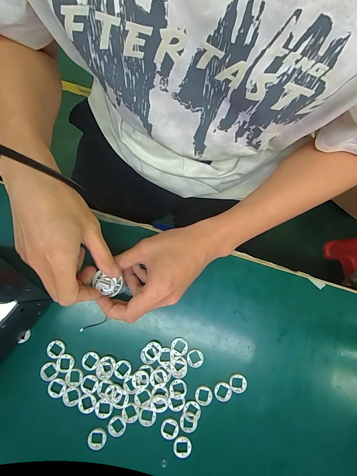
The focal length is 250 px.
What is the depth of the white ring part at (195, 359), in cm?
32.7
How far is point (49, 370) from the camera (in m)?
0.318
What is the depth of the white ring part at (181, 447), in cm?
30.9
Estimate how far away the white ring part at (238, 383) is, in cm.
32.3
